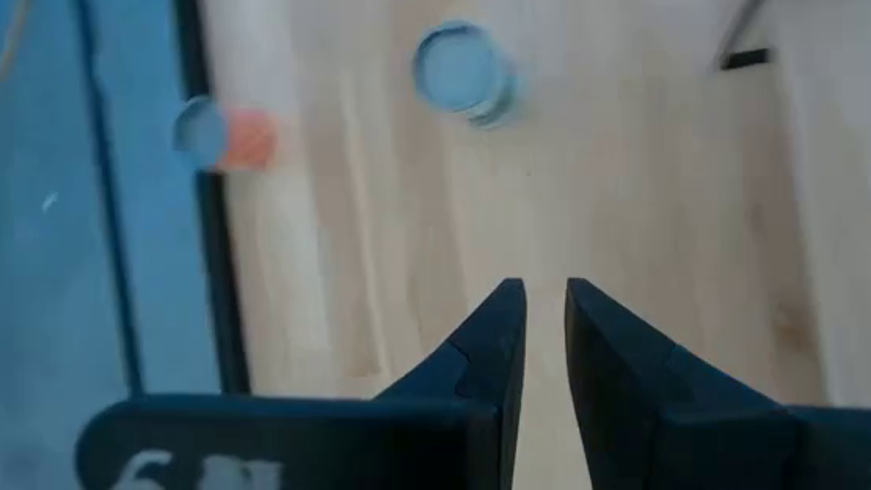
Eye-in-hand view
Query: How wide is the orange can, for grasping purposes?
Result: ~5.9 cm.
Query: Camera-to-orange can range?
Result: ~44.9 cm.
